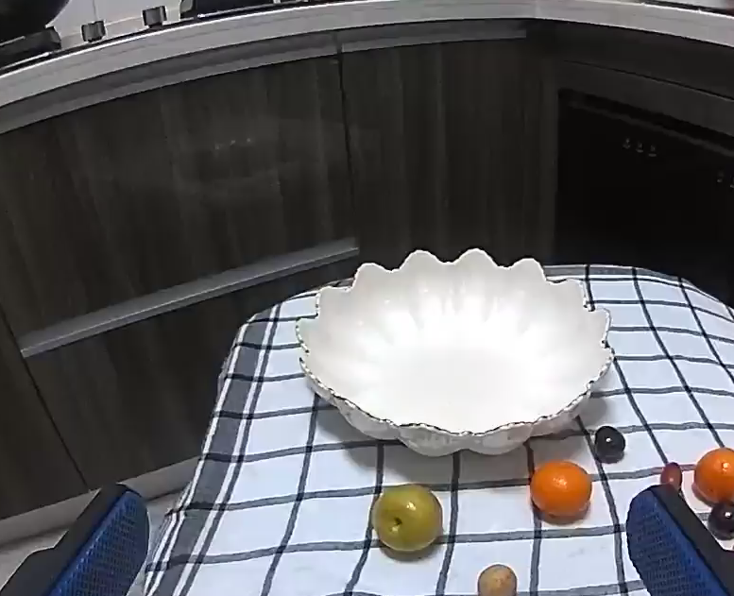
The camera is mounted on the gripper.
Let me check the distance from the surface at (622, 566) to the surface at (630, 59). Answer: Close to 75.3cm.
Let me check the distance from the surface at (504, 575) to the surface at (118, 178). Answer: Close to 71.2cm.
Let me check the distance from the surface at (297, 11) to the surface at (628, 57). Answer: Close to 50.7cm.
How far is the surface at (622, 566) from where the picture was taken? Answer: Close to 34.3cm.
For this image, determine the depth of the surface at (297, 11). Answer: I'd estimate 74.7cm.
Tell me the distance from the camera to the surface at (118, 178). Answer: Around 76.6cm.
